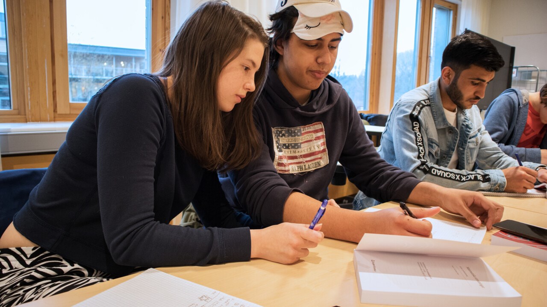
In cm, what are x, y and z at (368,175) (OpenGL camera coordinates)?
(35, -8, -138)

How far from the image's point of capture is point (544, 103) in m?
2.30

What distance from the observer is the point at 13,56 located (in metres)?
2.08

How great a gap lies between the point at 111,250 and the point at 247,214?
50cm

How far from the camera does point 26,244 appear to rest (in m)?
0.85

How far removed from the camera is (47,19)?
2.15 m

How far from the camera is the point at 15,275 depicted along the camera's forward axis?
0.75 m

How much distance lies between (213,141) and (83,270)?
0.41 meters

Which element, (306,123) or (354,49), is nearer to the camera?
(306,123)

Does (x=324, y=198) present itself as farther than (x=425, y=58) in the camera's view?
No

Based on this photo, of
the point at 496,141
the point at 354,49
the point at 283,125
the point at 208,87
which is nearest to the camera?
the point at 208,87

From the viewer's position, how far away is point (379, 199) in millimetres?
1377

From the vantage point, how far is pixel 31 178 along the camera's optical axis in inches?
37.6

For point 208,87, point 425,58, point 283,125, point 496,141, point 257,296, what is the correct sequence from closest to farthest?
point 257,296 < point 208,87 < point 283,125 < point 496,141 < point 425,58

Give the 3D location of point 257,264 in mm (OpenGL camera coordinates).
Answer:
(-32, -223, -757)

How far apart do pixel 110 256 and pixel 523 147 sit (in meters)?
2.37

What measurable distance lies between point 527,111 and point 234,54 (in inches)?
86.4

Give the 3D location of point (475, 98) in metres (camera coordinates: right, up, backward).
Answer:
(0.93, 0.25, -1.73)

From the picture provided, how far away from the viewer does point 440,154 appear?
67.8 inches

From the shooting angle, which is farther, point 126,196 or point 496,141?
point 496,141

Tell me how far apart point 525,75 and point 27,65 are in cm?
631

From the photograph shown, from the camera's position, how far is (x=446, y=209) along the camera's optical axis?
1.17 metres

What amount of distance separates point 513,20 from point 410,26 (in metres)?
2.34
